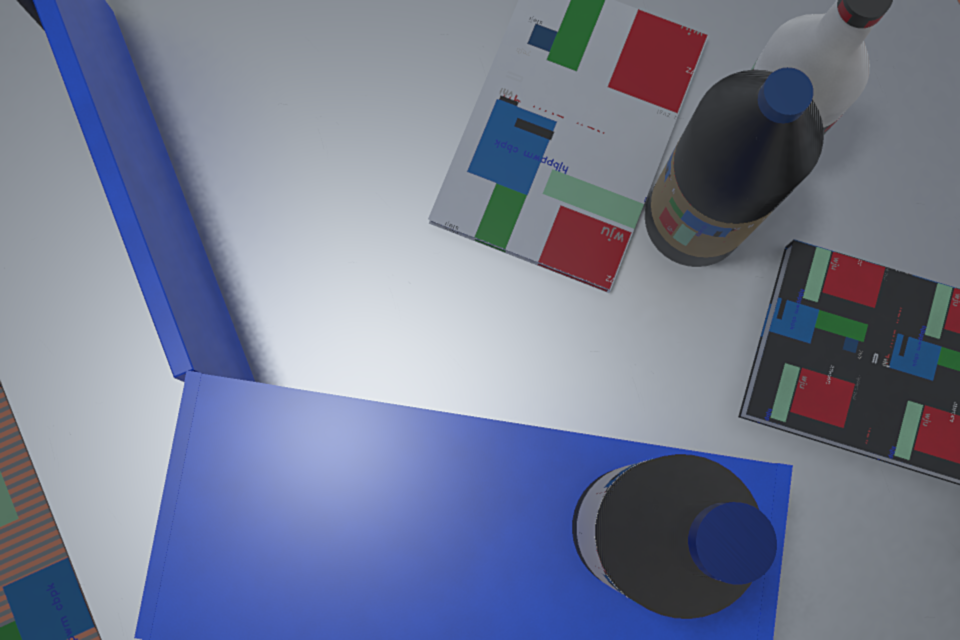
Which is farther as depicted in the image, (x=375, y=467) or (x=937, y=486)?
(x=937, y=486)

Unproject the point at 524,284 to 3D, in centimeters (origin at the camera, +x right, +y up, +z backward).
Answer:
(3.8, 3.0, -100.1)

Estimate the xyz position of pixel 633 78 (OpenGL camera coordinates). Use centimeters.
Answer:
(13.3, 21.0, -101.5)

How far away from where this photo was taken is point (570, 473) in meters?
0.735

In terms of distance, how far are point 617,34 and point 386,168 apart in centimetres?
23.4

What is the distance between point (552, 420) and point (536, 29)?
341 millimetres

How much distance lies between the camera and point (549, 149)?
3.296 feet

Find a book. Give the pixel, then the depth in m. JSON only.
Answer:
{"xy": [569, 135], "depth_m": 1.006}

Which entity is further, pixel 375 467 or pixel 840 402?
pixel 840 402

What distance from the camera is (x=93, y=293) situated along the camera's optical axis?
1001 mm

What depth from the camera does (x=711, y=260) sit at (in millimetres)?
980

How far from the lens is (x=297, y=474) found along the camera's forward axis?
73.5 cm

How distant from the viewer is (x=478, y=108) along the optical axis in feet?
3.315

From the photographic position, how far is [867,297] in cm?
96.8

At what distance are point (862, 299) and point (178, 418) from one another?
22.16 inches

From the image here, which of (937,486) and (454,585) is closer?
(454,585)

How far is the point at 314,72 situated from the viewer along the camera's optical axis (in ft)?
3.385

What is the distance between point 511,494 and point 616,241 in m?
0.328
